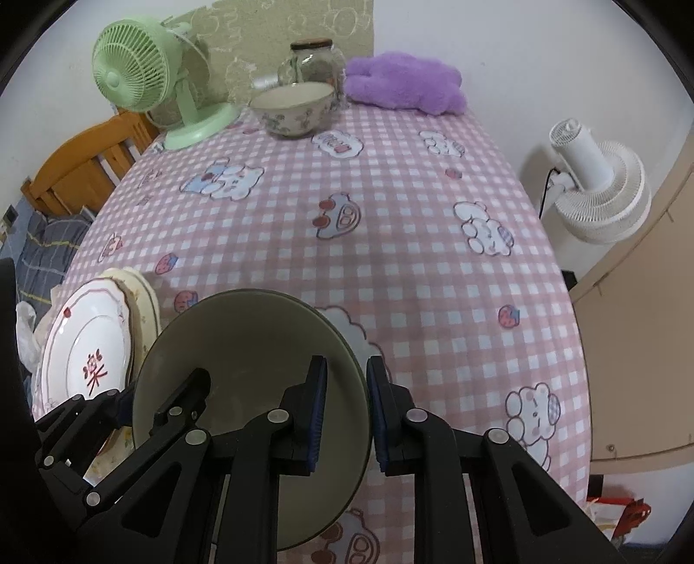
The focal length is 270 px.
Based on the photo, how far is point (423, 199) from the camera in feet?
0.901

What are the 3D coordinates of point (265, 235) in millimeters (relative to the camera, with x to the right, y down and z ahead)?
(-80, -63, 257)

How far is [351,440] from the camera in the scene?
96mm

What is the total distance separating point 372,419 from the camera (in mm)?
88

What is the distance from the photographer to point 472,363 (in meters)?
0.190

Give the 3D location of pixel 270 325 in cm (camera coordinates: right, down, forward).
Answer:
(-3.7, 1.4, 13.0)

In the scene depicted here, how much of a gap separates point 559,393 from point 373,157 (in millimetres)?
341

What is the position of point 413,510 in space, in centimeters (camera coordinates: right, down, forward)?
(4.9, 15.1, 14.1)

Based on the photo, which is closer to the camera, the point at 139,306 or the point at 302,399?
the point at 302,399

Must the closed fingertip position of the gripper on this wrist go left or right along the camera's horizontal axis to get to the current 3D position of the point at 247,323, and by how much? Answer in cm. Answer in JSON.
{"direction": "left", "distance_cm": 5.2}

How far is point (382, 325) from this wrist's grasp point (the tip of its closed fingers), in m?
0.086

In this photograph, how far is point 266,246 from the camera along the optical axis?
251 millimetres

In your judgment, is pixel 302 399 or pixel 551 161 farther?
pixel 551 161

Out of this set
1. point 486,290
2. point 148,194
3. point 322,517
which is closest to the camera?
point 322,517

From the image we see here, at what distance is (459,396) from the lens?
179mm

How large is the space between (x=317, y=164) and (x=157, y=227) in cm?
22.6

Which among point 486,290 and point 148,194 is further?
point 148,194

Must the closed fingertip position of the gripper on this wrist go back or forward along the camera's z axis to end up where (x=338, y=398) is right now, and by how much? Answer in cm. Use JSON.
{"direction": "back", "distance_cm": 2.2}

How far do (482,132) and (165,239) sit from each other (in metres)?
0.521

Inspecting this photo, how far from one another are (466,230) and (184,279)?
0.296 metres

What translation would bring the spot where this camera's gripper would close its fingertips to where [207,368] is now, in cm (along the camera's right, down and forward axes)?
(-8.1, 0.4, 0.8)

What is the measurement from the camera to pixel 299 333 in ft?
0.405

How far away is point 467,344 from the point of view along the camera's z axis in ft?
0.648

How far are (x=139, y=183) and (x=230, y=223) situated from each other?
0.921 feet

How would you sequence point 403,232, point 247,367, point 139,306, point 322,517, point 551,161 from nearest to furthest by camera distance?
1. point 322,517
2. point 247,367
3. point 139,306
4. point 403,232
5. point 551,161

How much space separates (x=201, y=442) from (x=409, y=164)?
0.347 meters

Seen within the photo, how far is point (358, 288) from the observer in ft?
0.738
